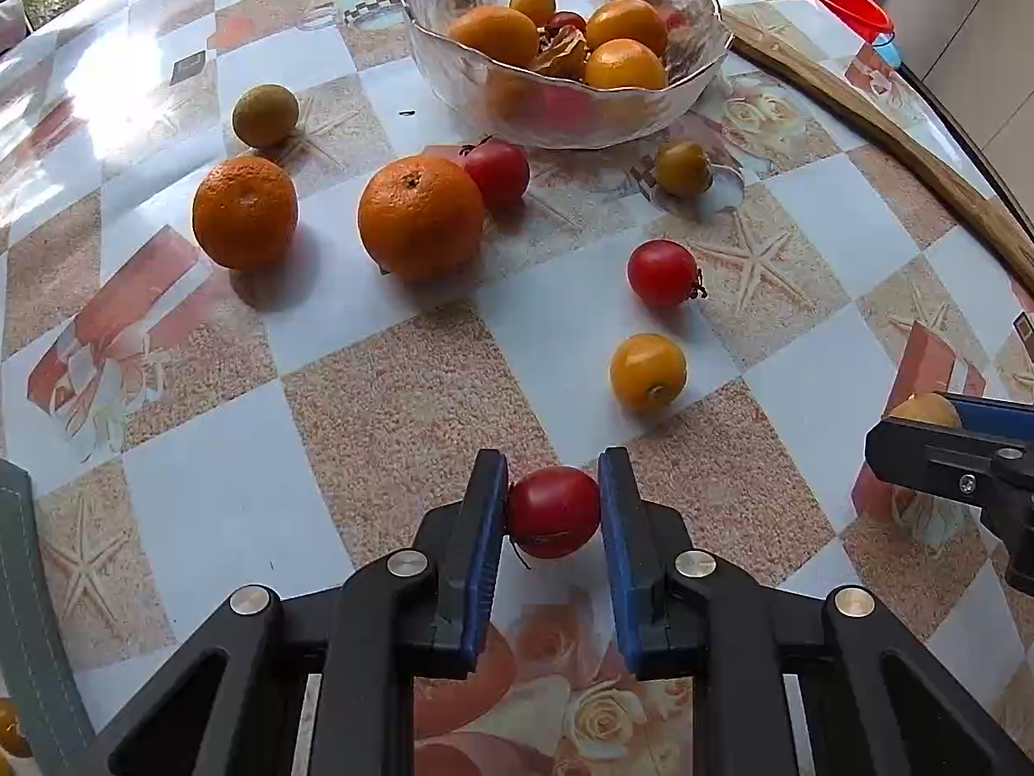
Can I get the width of the yellow cherry tomato located at (649, 364)?
A: 6 mm
B: 21 mm
C: 11 mm
B

Could you work out the distance between the red cherry tomato located at (550, 505) and the yellow cherry tomato located at (649, 364)?
A: 33 mm
B: 77 mm
C: 50 mm
C

